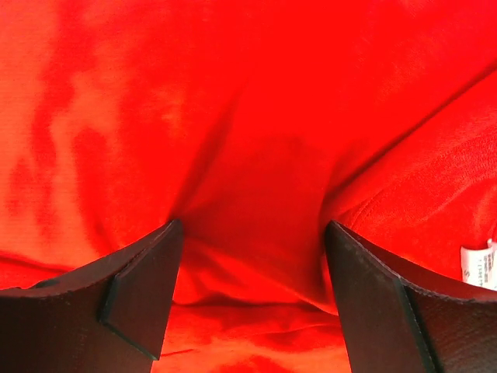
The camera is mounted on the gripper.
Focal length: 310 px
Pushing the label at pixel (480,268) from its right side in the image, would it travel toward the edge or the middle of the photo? The middle.
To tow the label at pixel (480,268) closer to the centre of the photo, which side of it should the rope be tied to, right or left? Left.
